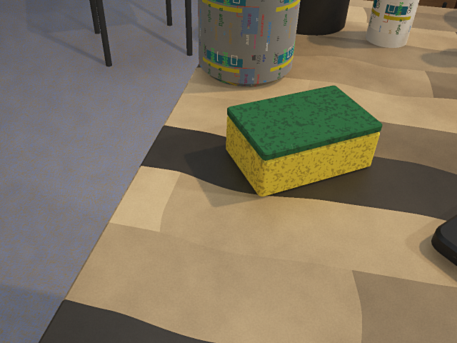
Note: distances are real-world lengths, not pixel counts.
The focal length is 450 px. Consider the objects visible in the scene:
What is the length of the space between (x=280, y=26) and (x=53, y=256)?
3.339 feet

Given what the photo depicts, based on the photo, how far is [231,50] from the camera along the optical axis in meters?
0.374

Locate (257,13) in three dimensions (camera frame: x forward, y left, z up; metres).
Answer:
(0.352, -0.023, 0.125)

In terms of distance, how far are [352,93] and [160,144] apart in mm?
180

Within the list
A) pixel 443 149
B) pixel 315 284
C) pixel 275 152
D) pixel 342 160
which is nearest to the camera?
pixel 315 284

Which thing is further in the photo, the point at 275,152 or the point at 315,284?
the point at 275,152

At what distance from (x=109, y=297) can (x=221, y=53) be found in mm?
231

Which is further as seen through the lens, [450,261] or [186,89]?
[186,89]

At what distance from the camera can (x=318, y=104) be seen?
30.9 cm

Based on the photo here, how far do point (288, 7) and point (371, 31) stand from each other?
15.6 cm

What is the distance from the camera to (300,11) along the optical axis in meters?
0.478

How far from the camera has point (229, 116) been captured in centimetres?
30.2

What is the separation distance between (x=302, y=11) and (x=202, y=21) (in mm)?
146

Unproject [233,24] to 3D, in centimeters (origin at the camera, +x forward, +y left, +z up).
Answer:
(36.0, -0.4, 11.8)

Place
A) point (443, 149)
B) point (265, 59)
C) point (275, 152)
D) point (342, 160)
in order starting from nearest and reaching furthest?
point (275, 152)
point (342, 160)
point (443, 149)
point (265, 59)

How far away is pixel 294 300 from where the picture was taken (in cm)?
23.0

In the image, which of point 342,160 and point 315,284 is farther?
point 342,160

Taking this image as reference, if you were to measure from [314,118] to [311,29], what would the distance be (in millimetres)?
228

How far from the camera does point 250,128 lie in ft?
0.934

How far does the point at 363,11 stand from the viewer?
0.553 m

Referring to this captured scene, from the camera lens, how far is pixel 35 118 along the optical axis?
167.8 cm

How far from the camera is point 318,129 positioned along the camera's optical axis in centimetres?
28.6

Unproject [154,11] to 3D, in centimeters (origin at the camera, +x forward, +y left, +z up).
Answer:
(255.6, 42.3, 91.7)
